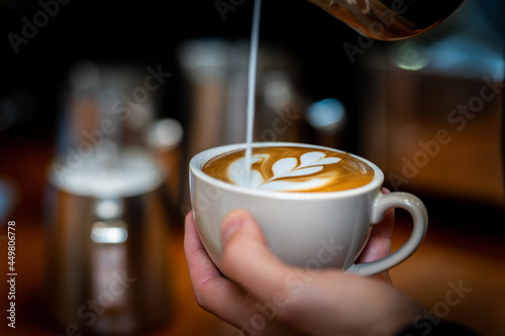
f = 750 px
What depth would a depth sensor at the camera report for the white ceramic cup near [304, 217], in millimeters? 379
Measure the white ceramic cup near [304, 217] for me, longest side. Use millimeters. 122
